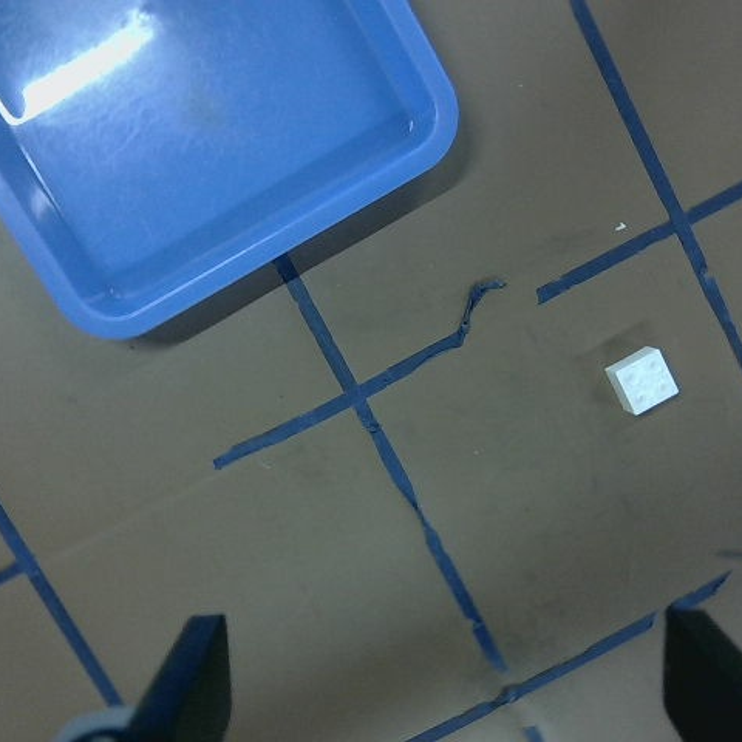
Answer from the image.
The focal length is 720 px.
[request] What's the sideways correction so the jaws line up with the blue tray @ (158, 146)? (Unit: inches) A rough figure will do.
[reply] 6 left
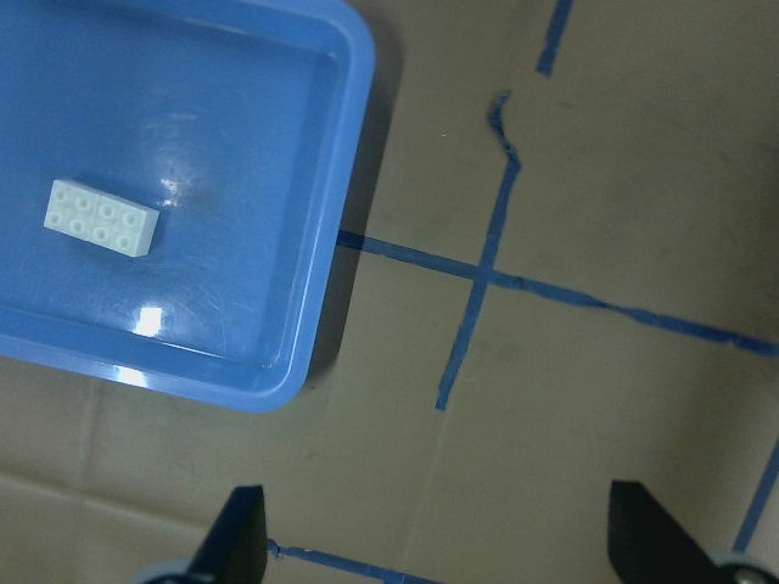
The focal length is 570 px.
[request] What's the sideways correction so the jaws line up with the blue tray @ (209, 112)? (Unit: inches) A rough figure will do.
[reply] 5 left
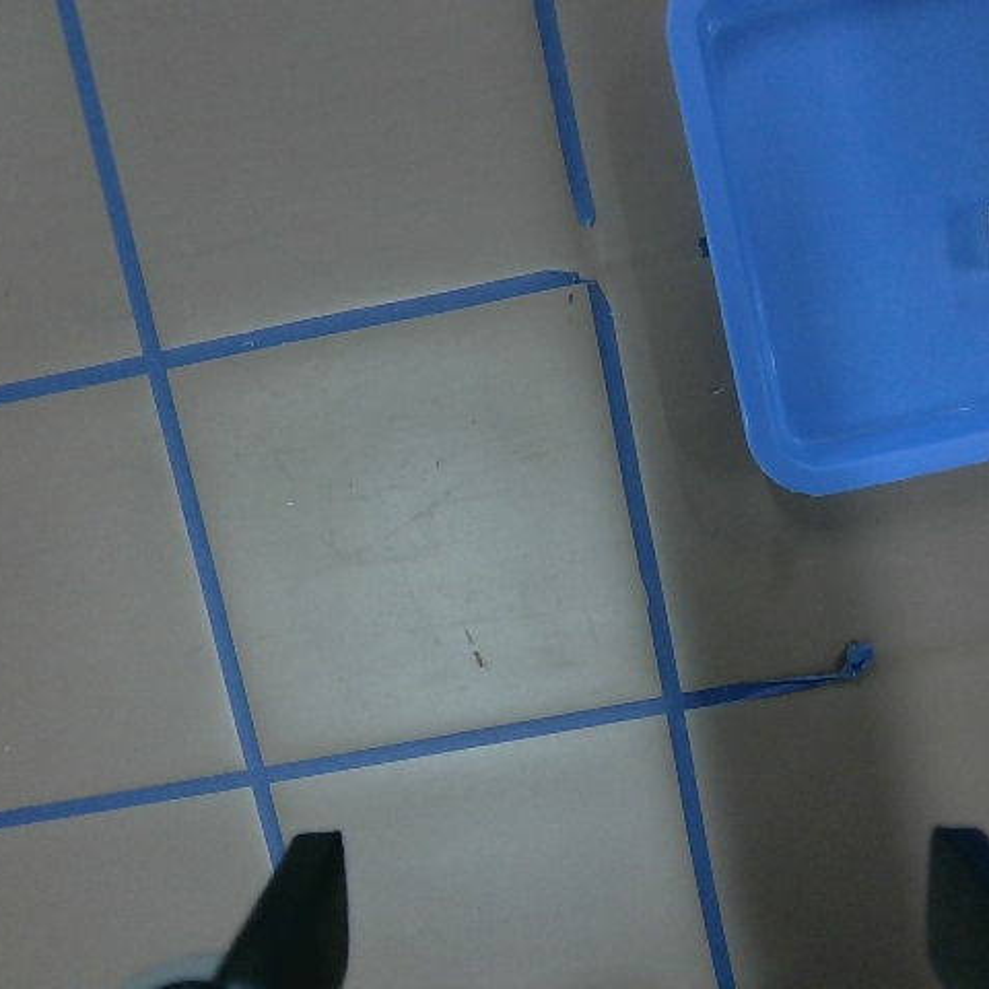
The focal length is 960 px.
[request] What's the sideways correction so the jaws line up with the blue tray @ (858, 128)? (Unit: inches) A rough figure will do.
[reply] 5 right
